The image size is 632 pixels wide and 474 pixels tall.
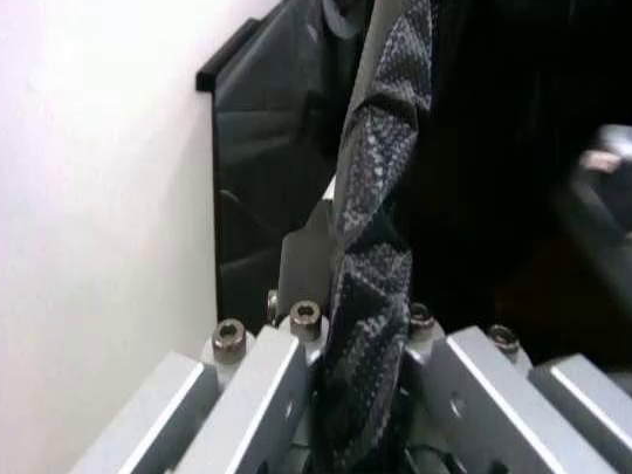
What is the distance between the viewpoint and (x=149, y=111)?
40.3cm

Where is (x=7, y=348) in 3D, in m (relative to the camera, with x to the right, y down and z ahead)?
(-0.341, 0.092, 0.407)

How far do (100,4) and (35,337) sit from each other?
0.926 ft

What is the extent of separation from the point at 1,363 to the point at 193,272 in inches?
8.57

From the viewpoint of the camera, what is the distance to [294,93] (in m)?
0.41

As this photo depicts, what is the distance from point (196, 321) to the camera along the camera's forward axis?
48.0cm

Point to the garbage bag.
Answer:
[372,234]

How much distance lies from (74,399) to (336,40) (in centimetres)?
44.4

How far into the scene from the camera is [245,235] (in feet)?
1.37

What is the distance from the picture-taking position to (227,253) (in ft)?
1.35

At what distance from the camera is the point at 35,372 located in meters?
0.42

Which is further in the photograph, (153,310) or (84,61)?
(153,310)

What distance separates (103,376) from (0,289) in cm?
13.1

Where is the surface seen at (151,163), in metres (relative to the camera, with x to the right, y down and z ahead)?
(-0.185, -0.062, 0.417)

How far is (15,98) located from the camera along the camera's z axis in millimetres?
356

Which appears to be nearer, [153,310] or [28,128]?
[28,128]

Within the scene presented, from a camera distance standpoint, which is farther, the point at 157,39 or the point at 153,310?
the point at 153,310

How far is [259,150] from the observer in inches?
15.95
